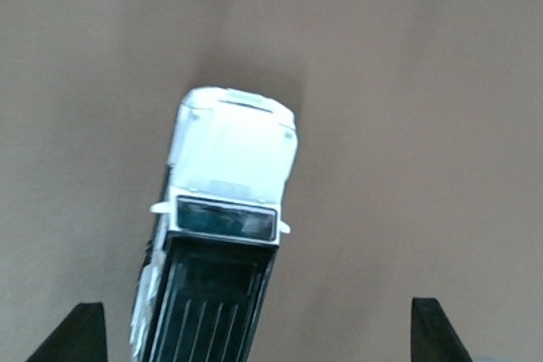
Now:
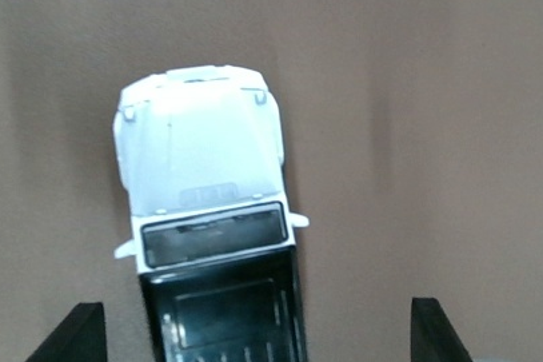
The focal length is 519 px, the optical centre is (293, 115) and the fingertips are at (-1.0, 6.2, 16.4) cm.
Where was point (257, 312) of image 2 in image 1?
[238, 281]
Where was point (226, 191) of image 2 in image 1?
[242, 190]
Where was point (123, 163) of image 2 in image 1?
[178, 144]
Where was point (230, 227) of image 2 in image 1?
[236, 217]
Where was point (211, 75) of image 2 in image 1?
[259, 104]
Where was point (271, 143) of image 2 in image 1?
[284, 167]
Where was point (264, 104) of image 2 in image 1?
[290, 139]
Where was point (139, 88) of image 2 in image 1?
[206, 95]
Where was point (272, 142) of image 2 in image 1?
[285, 167]
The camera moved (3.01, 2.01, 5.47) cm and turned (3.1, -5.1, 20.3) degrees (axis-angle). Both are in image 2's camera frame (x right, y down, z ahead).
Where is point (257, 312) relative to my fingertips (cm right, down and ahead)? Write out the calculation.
Match in image 1: (238, 281)
Lens distortion: small
Without the rotation = (238, 281) rotated by (-3.1, 5.1, -20.3) degrees = (350, 313)
Disparity in x = 350 - 257 = 93 px
Pixels from centre = 350 - 293 = 57 px
Depth = (focal length * move right - pixels from centre * move ahead) / disparity = (519 * 3.01 - 57 * 5.47) / 93 = (1562.19 - 311.79) / 93 = 1250.4 / 93 = 13.4 cm
Right of the camera = (x - centre x) * depth / focal length = (257 - 293) * 13.4 / 519 = -0.9 cm
Down from the camera = (y - centre y) * depth / focal length = (312 - 115) * 13.4 / 519 = 5.1 cm
Offset = (right, down, depth) - fingertips = (-0.9, 5.1, 13.4) - (-1.0, 6.2, 16.4) = (0.1, -1.1, -3.0) cm
If I closed now, would that point be between the fingertips? maybe
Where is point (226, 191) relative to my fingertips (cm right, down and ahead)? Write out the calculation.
Match in image 1: (242, 190)
Lens distortion: small
Without the rotation = (242, 190) rotated by (-3.1, 5.1, -20.3) degrees = (321, 223)
Disparity in x = 321 - 226 = 95 px
Pixels from centre = 321 - 293 = 28 px
Depth = (focal length * move right - pixels from centre * move ahead) / disparity = (519 * 3.01 - 28 * 5.47) / 95 = (1562.19 - 153.16) / 95 = 1409.03 / 95 = 14.8 cm
Right of the camera = (x - centre x) * depth / focal length = (226 - 293) * 14.8 / 519 = -1.9 cm
Down from the camera = (y - centre y) * depth / focal length = (191 - 115) * 14.8 / 519 = 2.2 cm
Offset = (right, down, depth) - fingertips = (-1.9, 2.2, 14.8) - (-1.0, 6.2, 16.4) = (-0.9, -4.0, -1.6) cm
If I closed now, would that point be between the fingertips? no
